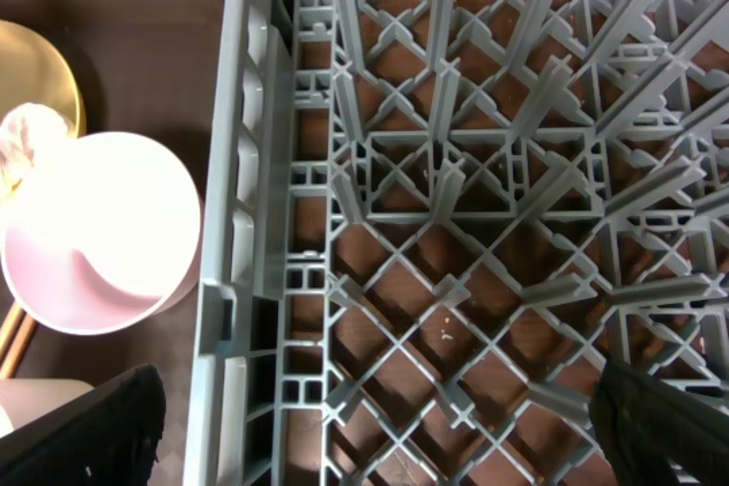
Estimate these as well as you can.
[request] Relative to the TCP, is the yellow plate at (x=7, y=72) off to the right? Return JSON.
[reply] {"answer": false}
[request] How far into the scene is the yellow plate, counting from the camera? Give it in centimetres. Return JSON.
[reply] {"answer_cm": 32.4}
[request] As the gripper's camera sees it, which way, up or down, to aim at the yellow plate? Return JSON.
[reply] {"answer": "up"}
